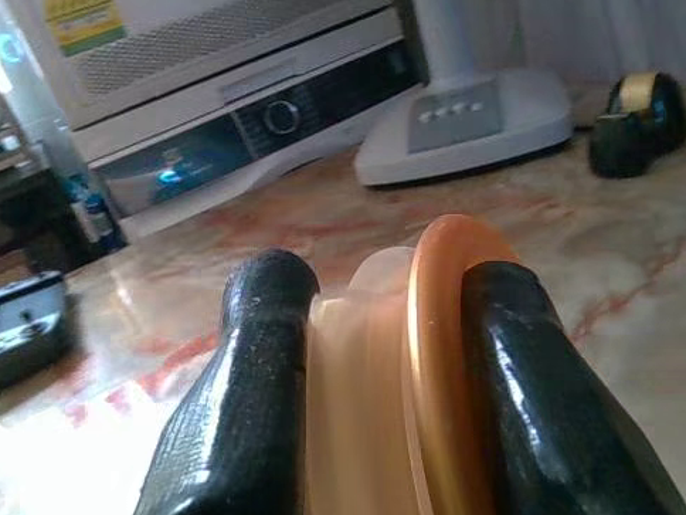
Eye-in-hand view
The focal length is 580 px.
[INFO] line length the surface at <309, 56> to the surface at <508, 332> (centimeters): 87
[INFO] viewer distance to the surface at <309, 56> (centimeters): 88
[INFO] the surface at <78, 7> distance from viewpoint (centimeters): 76
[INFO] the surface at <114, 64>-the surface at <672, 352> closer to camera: surface at <672, 352>
